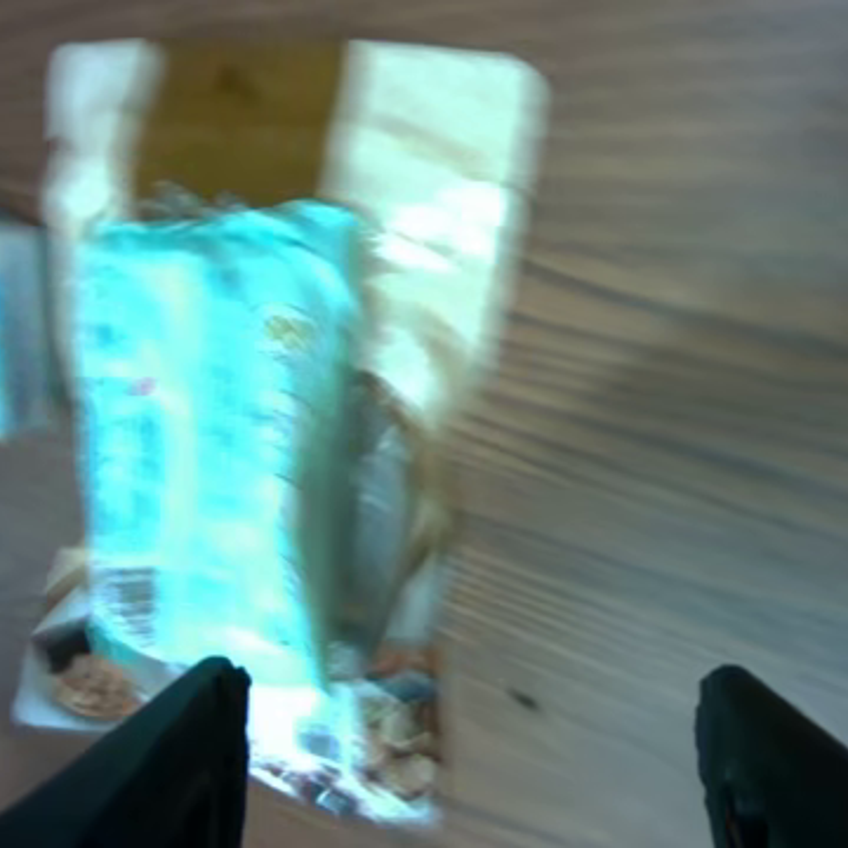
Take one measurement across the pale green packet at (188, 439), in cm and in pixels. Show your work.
Real span ~ 7.4 cm
Edges: (81, 435), (350, 447)
Span in the image = sqrt((350 - 81)**2 + (447 - 435)**2) = 269 px
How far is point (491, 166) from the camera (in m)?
0.179
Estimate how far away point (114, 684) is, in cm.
24.2
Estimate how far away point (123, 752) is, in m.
0.069
